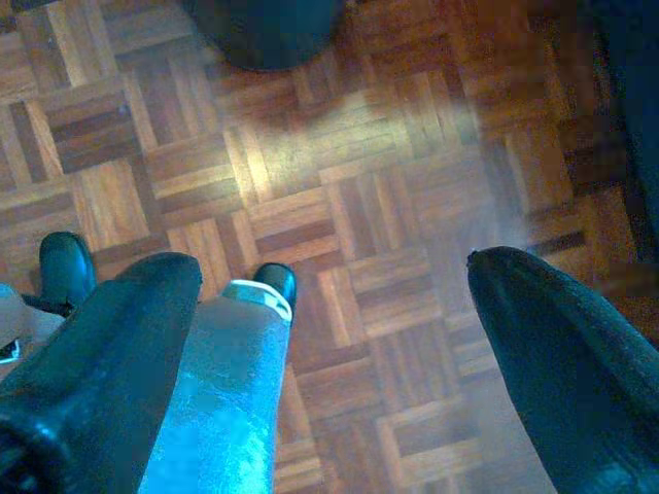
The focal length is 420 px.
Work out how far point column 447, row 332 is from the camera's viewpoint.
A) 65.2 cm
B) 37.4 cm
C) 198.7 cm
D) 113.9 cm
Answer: A) 65.2 cm
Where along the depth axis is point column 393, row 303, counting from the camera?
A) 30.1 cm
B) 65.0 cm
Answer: B) 65.0 cm
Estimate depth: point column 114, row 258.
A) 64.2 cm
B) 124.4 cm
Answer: A) 64.2 cm
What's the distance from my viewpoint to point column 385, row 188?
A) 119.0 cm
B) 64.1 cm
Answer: B) 64.1 cm
